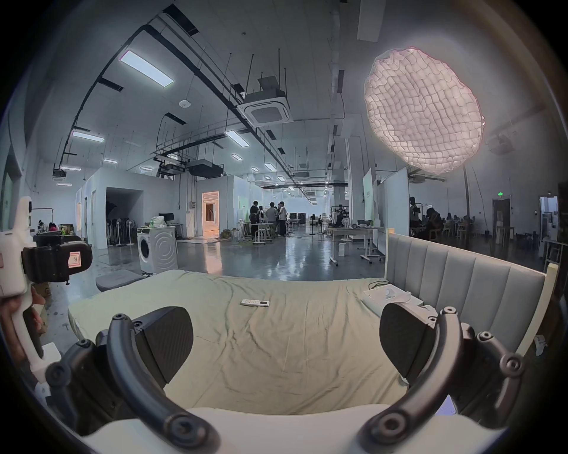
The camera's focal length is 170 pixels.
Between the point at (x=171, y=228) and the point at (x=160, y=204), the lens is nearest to the point at (x=171, y=228).
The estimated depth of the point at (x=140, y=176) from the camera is five hundred seventeen centimetres.
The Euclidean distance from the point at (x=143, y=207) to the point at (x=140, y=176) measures one hundred thirty-six centimetres.
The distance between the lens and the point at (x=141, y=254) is two hundred thirty-three centimetres.
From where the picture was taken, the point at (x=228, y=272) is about two hundred ninety-three centimetres away.
